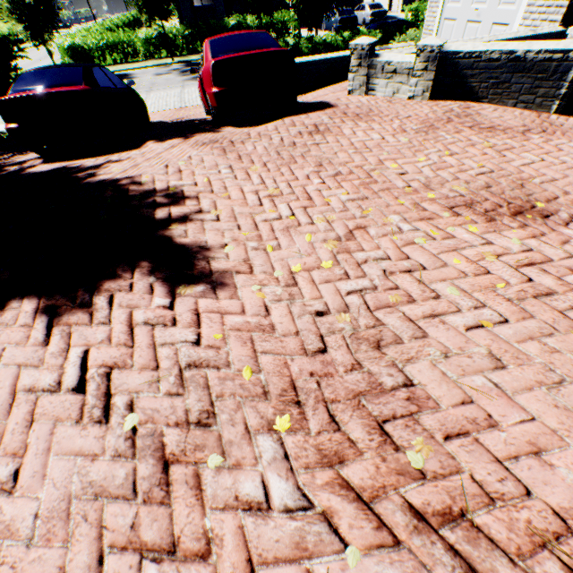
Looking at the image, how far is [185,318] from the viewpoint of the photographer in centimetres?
235

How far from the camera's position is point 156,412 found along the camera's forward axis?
1838 mm

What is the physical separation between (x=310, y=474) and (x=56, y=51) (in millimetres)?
51750

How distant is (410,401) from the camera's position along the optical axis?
1.77m

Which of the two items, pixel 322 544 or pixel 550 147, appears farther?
pixel 550 147

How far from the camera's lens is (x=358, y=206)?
327 cm

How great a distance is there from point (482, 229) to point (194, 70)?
8.44m

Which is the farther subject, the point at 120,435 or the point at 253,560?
the point at 120,435

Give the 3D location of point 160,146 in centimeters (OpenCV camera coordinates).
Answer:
(-258, -288, 588)

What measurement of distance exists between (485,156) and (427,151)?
745 millimetres

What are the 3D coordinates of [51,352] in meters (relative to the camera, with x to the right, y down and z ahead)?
(-1.83, 0.51, 2.23)

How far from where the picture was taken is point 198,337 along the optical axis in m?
2.21

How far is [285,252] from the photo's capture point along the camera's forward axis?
2822mm

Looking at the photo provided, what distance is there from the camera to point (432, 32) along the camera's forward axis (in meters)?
9.99

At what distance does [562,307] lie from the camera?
220 cm

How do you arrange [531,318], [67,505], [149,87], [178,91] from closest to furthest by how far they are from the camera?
[67,505] < [531,318] < [178,91] < [149,87]

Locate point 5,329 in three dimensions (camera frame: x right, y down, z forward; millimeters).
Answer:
(-2384, 369, 2434)

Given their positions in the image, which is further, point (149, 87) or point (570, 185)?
point (149, 87)

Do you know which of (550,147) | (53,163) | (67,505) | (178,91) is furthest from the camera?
(178,91)

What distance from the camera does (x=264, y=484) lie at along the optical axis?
1521mm

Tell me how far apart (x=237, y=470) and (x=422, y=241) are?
2435 millimetres

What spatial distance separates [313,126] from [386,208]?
2.92 metres

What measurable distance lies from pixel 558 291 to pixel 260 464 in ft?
8.60
